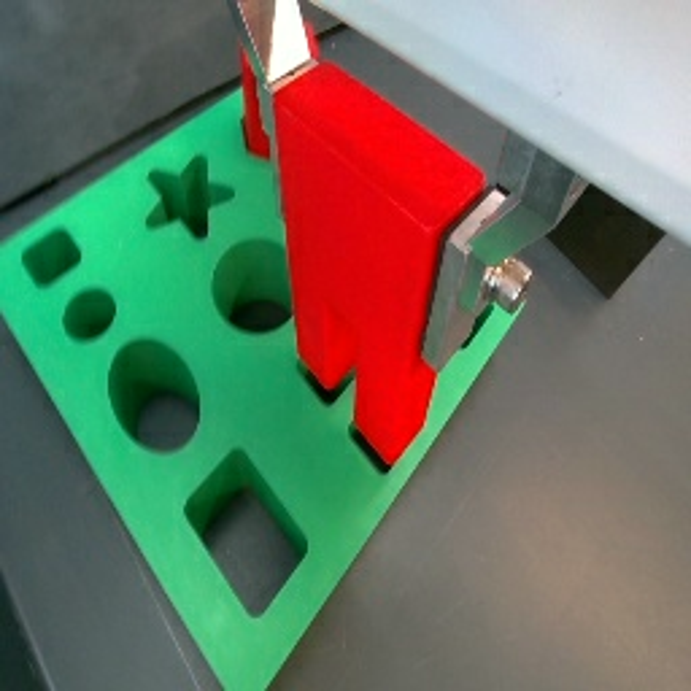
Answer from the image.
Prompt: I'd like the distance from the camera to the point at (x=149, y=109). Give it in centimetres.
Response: 35.0 cm.

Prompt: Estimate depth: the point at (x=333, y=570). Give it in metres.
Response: 0.192 m.

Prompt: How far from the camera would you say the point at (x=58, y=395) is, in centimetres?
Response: 20.9 cm.

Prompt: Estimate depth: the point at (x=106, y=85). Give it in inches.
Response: 13.0 in.

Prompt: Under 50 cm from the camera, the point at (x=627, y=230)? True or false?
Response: True.

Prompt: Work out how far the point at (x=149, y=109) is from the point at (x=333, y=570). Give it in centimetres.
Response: 31.6 cm.

